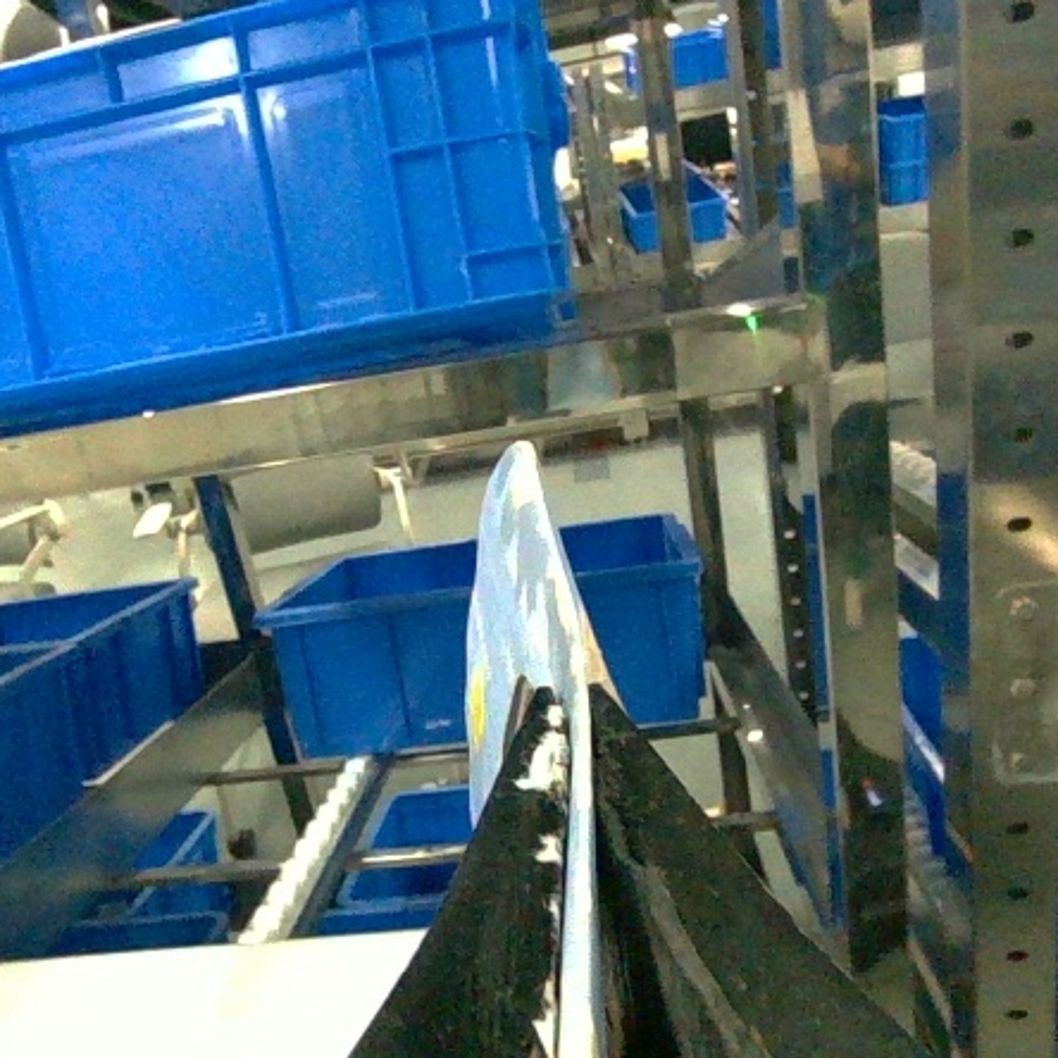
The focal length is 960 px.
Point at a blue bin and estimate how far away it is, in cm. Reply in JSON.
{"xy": [296, 189], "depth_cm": 48.3}
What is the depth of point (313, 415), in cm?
48.5
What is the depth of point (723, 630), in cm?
112.4
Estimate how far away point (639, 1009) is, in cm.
7.6
